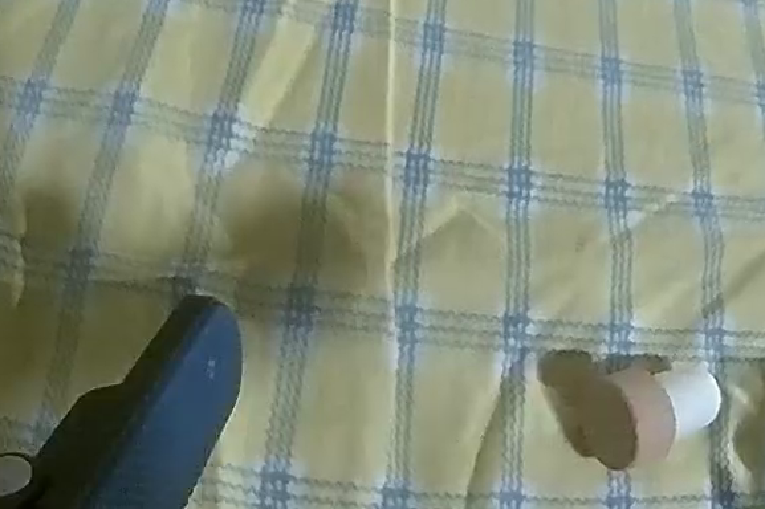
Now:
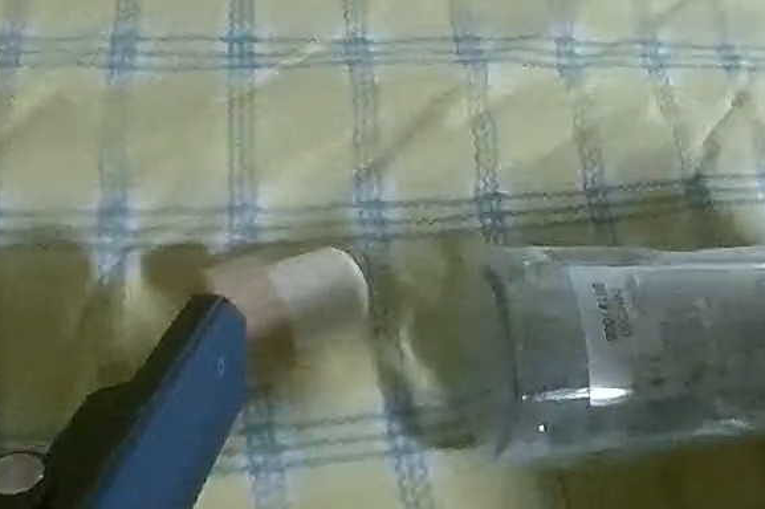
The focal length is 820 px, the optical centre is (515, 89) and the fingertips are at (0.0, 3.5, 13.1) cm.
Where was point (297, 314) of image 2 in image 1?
[681, 421]
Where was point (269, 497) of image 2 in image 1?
out of view
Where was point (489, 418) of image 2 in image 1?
out of view
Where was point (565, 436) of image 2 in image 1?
out of view
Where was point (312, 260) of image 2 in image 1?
[686, 377]
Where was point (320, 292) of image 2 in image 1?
[696, 404]
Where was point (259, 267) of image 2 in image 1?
[648, 378]
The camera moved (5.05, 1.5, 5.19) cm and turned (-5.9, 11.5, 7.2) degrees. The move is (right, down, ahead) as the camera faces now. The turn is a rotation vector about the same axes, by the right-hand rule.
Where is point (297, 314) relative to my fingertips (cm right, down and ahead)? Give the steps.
Same point in image 1: (681, 421)
Lens distortion: too large to triangulate
Depth ≈ 14.9 cm
Right of the camera ≈ -4.2 cm
Down from the camera ≈ 4.3 cm
Offset = (right, down, depth) − fingertips = (-4.2, 4.3, 14.9) − (0.0, 3.5, 13.1) = (-4.2, 0.8, 1.8) cm
Between the fingers? no
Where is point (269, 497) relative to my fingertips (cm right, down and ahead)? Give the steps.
Same point in image 1: out of view, so can't triangulate
Depth ≈ 14.1 cm
Right of the camera ≈ -4.8 cm
Down from the camera ≈ 8.0 cm
Offset = (right, down, depth) − fingertips = (-4.8, 8.0, 14.1) − (0.0, 3.5, 13.1) = (-4.8, 4.5, 1.0) cm
Between the fingers? no
